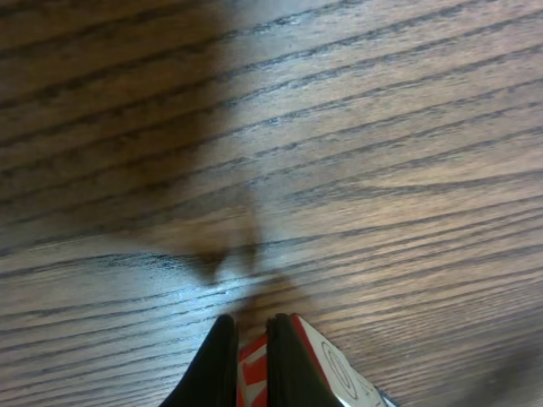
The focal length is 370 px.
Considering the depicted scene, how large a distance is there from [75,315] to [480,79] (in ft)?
0.402

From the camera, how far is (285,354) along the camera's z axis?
0.236 ft

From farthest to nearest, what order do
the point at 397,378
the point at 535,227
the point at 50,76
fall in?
the point at 397,378
the point at 535,227
the point at 50,76

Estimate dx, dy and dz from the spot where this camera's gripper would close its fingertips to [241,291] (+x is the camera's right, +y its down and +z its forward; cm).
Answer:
(-0.2, -0.8, 1.3)

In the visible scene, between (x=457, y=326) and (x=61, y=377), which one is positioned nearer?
(x=61, y=377)

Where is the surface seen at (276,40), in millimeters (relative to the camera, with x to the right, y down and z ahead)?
(1, -34, 77)

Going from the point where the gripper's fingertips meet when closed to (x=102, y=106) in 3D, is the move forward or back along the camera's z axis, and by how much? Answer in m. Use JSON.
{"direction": "back", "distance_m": 0.021}

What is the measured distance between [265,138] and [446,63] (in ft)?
0.153

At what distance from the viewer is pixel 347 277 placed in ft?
0.380

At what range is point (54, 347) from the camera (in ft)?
0.330

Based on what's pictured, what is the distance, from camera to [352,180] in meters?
0.099

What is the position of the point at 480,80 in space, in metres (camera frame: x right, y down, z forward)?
(0.052, -0.031, 0.094)

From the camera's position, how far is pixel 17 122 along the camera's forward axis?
0.234 ft

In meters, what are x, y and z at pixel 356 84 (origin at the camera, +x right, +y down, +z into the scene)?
(0.020, -0.028, 0.086)

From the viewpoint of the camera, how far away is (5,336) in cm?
9.4

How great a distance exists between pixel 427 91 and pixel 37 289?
110mm

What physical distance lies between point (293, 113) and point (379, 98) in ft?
0.070

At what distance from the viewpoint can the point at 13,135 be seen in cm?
7.2

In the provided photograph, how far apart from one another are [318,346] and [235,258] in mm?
39

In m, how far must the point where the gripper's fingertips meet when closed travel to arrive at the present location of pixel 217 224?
0.029

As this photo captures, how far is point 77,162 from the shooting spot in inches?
3.07

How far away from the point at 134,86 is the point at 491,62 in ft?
0.278

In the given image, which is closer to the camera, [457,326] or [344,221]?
[344,221]

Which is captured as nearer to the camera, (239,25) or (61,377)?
(239,25)

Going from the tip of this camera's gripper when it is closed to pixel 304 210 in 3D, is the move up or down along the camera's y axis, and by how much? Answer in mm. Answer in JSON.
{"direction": "up", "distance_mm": 32}

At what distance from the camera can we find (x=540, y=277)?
0.463 ft

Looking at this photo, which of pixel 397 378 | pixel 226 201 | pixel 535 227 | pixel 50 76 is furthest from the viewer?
pixel 397 378
